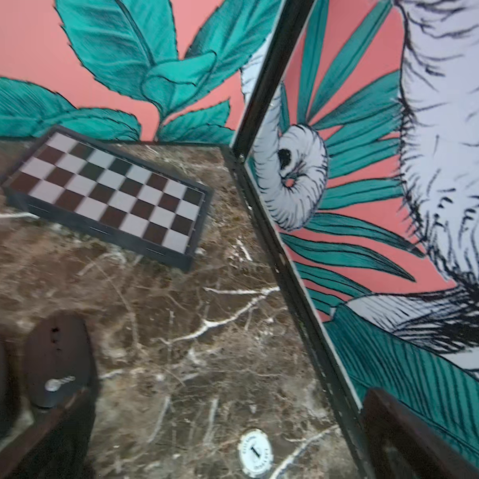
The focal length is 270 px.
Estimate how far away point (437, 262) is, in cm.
30.5
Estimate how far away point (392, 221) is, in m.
0.344
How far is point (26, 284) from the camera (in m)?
0.306
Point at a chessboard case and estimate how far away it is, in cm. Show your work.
Pixel: (20, 200)
Edge pixels: (19, 159), (202, 230)
Size in pixels = √((202 − 19)² + (230 − 159)²) = 196 px
Actual size ≈ 24.6 cm
Distance from the camera = focal length × actual size / size in pixels = 270 × 24.6 / 196 = 33.9 cm
